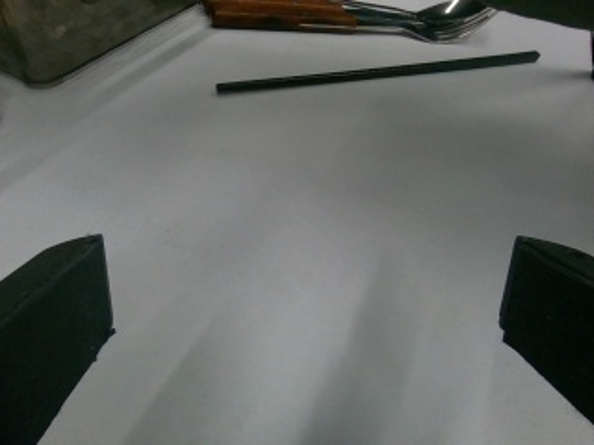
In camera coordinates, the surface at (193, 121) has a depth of 195 millimetres.
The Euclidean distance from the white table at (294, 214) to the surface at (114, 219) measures 72 millimetres.
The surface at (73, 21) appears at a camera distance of 186 millimetres.
